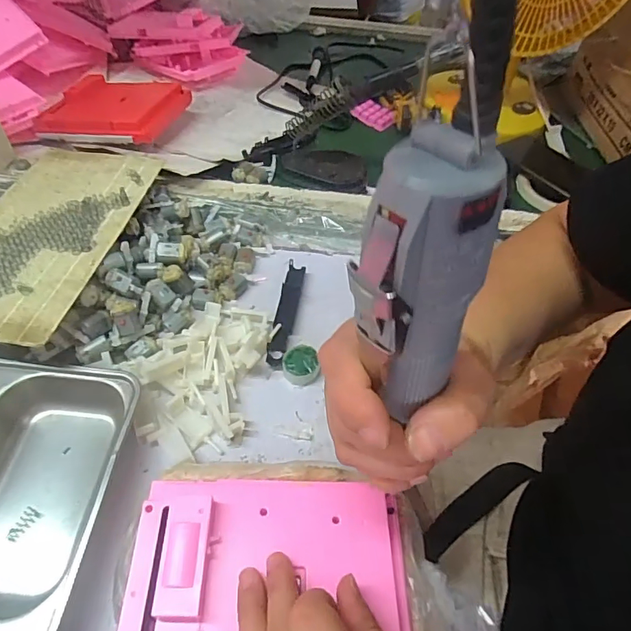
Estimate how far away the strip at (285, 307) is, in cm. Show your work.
Opposite edges: (298, 267), (273, 367)
Actual size ≈ 10.0 cm
Size in the image = √((298 − 273)² + (367 − 267)²) = 103 px
Focal length ≈ 460 px
Depth = focal length × actual size ÷ size in the image = 460 × 10.0 ÷ 103 = 44.7 cm
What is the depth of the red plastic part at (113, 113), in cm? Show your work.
Opposite edges: (35, 129), (191, 92)
Actual size ≈ 20.6 cm
Size in the image = √((191 − 35)² + (129 − 92)²) = 160 px
Depth = focal length × actual size ÷ size in the image = 460 × 20.6 ÷ 160 = 59.2 cm
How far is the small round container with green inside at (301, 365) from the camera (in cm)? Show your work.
Opposite edges: (301, 343), (301, 386)
Actual size ≈ 3.8 cm
Size in the image = 386 − 343 = 43 px
Depth = focal length × actual size ÷ size in the image = 460 × 3.8 ÷ 43 = 40.7 cm
